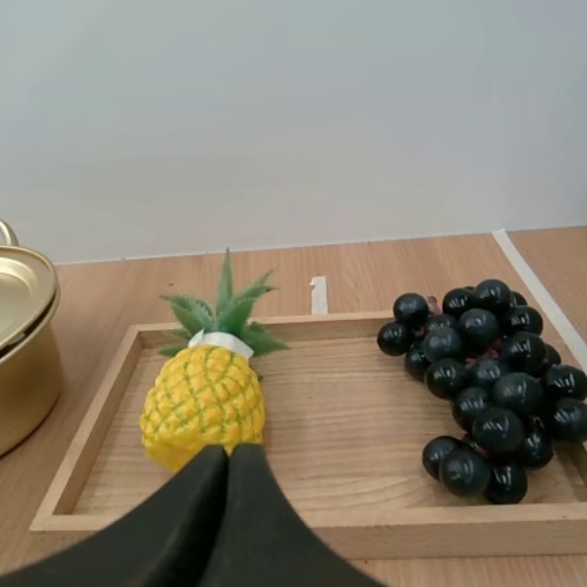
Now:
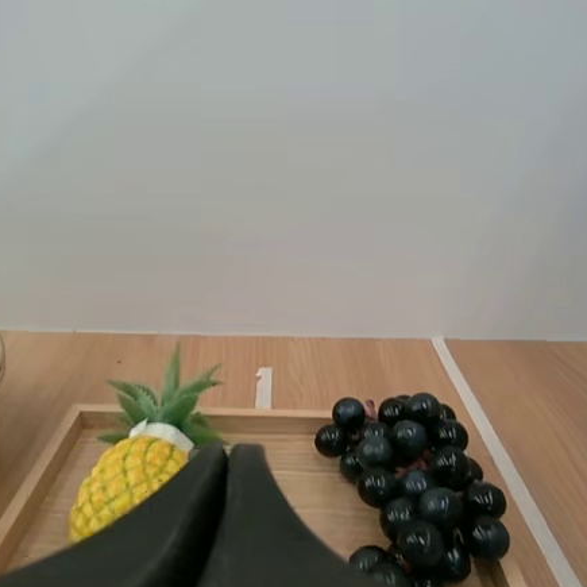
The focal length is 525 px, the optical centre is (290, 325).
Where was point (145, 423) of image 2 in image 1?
[202, 333]
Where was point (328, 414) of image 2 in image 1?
[388, 314]
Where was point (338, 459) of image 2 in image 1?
[402, 357]
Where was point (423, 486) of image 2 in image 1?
[496, 374]
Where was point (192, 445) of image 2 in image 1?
[252, 352]
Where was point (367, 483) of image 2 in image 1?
[436, 375]
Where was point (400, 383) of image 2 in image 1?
[461, 279]
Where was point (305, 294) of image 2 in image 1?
[353, 196]
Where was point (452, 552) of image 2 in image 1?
[532, 437]
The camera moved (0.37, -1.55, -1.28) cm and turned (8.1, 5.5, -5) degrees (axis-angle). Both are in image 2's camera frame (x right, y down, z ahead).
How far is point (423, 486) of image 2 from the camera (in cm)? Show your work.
Match in image 1: (496, 374)
Lens distortion: small
Without the rotation = (496, 374) rotated by (-8.1, -5.5, 5) degrees = (436, 463)
Shift in y = 463 − 486 = -23 px
Pixels from centre = 463 − 325 = 138 px
Depth = (focal length × move down − pixels from centre × move ahead) / shift = (525 × (-1.55) − 138 × (-1.28)) / (-23) = (-813.75 − (-176.64)) / (-23) = -637.11 / (-23) = 27.7 cm
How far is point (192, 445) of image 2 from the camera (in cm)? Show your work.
Match in image 1: (252, 352)
Lens distortion: small
Without the rotation = (252, 352) rotated by (-8.1, -5.5, 5) degrees = (194, 422)
Shift in y = 422 − 445 = -23 px
Pixels from centre = 422 − 325 = 97 px
Depth = (focal length × move down − pixels from centre × move ahead) / shift = (525 × (-1.55) − 97 × (-1.28)) / (-23) = (-813.75 − (-124.16)) / (-23) = -689.59 / (-23) = 30.0 cm
